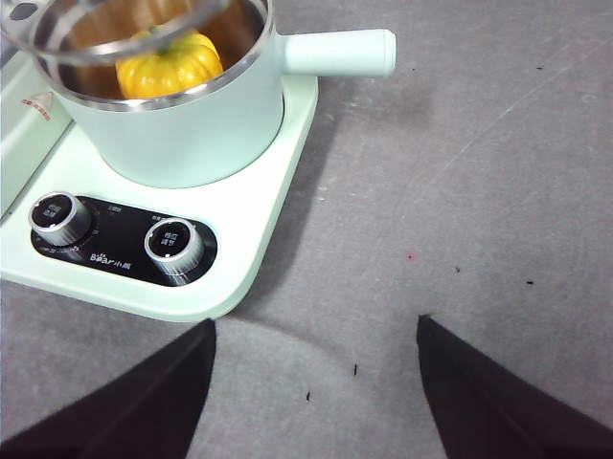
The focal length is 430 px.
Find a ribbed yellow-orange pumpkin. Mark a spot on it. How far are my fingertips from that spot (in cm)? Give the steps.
Where the fingertips would meet: at (317, 331), depth ≈ 12.3 cm
Ribbed yellow-orange pumpkin: at (168, 65), depth ≈ 31.5 cm
Forward = object depth - fingertip depth = 31.5 - 12.3 = 19.2 cm
Right of the fingertips ≈ -10.7 cm
Down from the fingertips ≈ -14.8 cm
Distance = √(forward² + right² + down²) = √(19.2² + (-10.7)² + (-14.8)²) = 26.5 cm
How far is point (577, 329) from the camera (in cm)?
31.5
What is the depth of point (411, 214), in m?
0.37
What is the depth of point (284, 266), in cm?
35.0
